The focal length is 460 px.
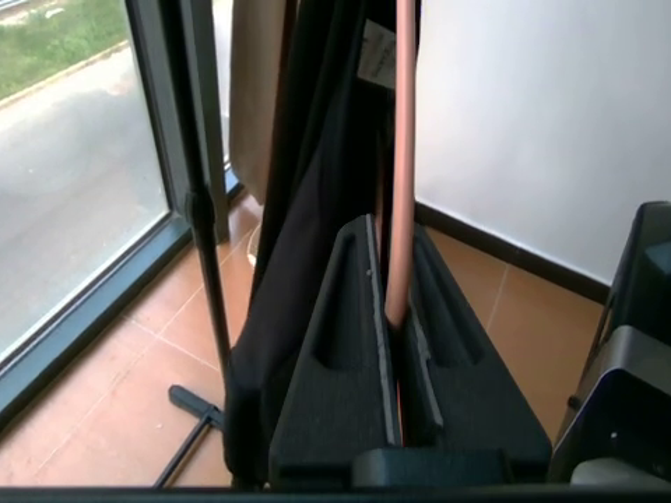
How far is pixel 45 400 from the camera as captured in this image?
44.10 inches

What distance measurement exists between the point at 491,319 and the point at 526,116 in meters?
0.63

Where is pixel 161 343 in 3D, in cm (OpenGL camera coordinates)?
(-48.0, -25.3, -125.4)

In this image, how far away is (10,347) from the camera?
3.747 ft

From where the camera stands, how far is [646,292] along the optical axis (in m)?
0.42

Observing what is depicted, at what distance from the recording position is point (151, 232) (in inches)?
55.96

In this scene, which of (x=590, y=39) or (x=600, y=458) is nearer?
(x=600, y=458)

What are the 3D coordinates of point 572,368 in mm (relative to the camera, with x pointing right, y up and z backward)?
(727, -358, -1350)

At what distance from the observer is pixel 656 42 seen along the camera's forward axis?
3.155 feet

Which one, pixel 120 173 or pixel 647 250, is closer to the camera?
pixel 647 250

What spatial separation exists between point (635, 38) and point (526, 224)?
613mm

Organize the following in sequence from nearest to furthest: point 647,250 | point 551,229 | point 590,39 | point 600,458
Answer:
point 600,458
point 647,250
point 590,39
point 551,229

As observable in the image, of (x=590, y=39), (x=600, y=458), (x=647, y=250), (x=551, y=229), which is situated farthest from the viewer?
(x=551, y=229)

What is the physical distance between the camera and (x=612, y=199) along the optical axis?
125.3 centimetres

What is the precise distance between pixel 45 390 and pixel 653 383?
1277 millimetres

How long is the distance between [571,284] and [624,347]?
4.135ft

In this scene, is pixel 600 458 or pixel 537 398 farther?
pixel 537 398

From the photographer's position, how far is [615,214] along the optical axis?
127.7cm

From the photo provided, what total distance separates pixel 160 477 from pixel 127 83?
948 mm

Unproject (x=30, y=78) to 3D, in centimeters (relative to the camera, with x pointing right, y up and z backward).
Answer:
(-62.1, 35.2, -92.4)

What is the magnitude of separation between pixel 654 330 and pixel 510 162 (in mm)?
1023

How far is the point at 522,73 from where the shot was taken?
1.14 meters

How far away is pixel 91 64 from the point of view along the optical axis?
1021 mm
